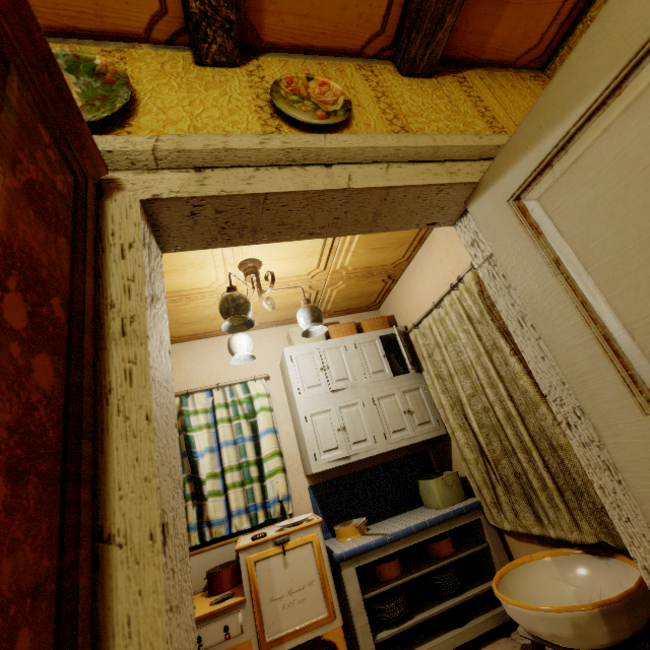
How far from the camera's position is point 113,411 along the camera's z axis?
61 centimetres

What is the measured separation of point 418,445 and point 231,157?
3.24 metres

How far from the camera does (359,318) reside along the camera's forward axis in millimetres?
3912

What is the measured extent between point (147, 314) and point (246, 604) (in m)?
2.27

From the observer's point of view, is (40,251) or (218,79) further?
(218,79)

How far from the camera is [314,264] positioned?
9.07 ft

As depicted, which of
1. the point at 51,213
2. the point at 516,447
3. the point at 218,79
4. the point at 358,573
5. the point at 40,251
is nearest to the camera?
the point at 40,251

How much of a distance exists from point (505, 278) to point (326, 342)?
84.6 inches

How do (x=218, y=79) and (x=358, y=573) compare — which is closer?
(x=218, y=79)

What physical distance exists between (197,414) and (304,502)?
4.15 ft

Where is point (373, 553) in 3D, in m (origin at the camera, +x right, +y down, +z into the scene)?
(0.35, 1.64, 2.34)

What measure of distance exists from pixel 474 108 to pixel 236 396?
2.85m

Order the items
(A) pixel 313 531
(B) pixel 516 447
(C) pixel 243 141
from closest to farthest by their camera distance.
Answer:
(C) pixel 243 141
(B) pixel 516 447
(A) pixel 313 531

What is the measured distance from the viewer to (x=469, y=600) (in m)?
2.58

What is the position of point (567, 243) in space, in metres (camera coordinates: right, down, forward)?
(0.66, -0.22, 0.88)

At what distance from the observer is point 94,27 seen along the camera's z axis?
3.66 ft

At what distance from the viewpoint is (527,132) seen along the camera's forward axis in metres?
0.94

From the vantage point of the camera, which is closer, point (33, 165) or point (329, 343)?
point (33, 165)

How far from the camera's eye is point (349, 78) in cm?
134

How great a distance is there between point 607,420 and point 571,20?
6.07ft

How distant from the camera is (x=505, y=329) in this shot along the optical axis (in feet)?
6.64

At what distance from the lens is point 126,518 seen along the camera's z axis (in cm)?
55

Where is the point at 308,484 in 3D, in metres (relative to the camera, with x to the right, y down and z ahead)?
(-0.16, 1.49, 3.02)
